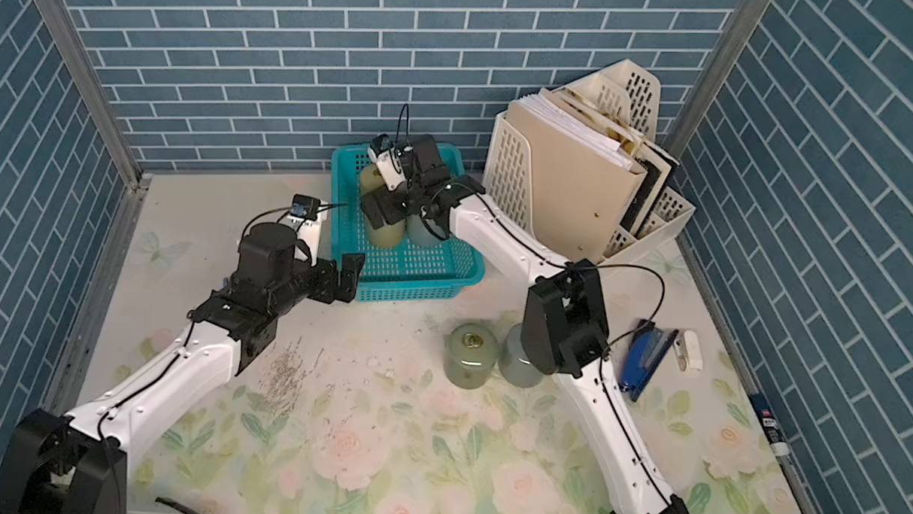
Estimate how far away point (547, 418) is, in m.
0.89
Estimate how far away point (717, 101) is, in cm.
108.7
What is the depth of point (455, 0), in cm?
96.6
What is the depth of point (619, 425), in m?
0.67
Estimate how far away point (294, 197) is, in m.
0.75
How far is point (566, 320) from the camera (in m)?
0.68
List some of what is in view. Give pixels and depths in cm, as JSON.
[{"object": "green canister", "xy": [470, 351], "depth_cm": 87.3}, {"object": "beige folder", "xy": [583, 195], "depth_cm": 84.0}, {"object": "small white box", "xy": [692, 356], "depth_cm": 93.5}, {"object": "blue stapler", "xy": [650, 343], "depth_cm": 95.4}, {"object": "stack of papers and booklets", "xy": [580, 122], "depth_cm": 88.6}, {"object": "white perforated file holder", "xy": [630, 90], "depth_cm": 108.2}]
